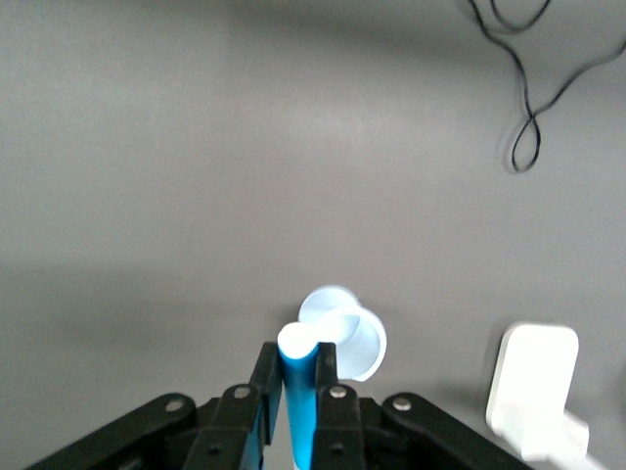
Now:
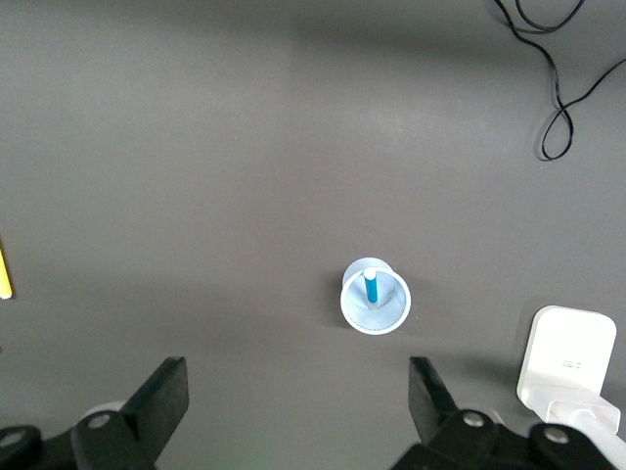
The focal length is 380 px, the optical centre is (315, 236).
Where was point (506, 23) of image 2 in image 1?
[474, 20]
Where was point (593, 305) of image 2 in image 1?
[556, 320]
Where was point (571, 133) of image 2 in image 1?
[539, 143]
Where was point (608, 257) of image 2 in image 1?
[571, 270]
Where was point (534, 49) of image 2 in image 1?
[503, 50]
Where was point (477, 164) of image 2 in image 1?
[446, 176]
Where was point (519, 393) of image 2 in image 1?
[489, 417]
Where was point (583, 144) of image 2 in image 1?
[550, 154]
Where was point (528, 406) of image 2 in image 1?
[498, 432]
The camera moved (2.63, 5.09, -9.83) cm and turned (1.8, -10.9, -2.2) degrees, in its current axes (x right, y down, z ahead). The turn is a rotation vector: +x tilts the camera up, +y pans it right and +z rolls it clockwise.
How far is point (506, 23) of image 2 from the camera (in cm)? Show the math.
In image 1: (474, 20)
Lens distortion: small
Corrected for the turn = (474, 20) rotated by (-1.8, 10.9, 2.2) degrees = (573, 21)
Disparity in x = 573 - 506 = 67 px
Pixels from centre = 573 - 315 = 258 px
Depth = (focal length * move right - pixels from centre * move ahead) / disparity = (380 * 2.63 - 258 * (-9.83)) / 67 = (999.4 - (-2536.14)) / 67 = 3535.54 / 67 = 52.8 cm
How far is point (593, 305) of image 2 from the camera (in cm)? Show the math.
In image 1: (556, 320)
Lens distortion: small
Corrected for the turn = (556, 320) rotated by (-1.8, 10.9, 2.2) degrees = (671, 360)
Disparity in x = 671 - 593 = 78 px
Pixels from centre = 671 - 315 = 356 px
Depth = (focal length * move right - pixels from centre * move ahead) / disparity = (380 * 2.63 - 356 * (-9.83)) / 78 = (999.4 - (-3499.48)) / 78 = 4498.88 / 78 = 57.7 cm
